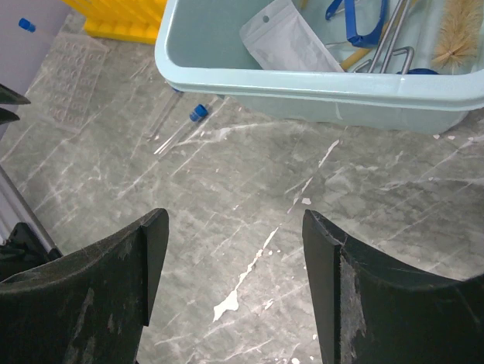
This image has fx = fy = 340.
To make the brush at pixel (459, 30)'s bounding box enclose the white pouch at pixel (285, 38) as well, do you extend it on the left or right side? Left.
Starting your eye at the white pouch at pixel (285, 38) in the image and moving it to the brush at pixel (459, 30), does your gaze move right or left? Right.
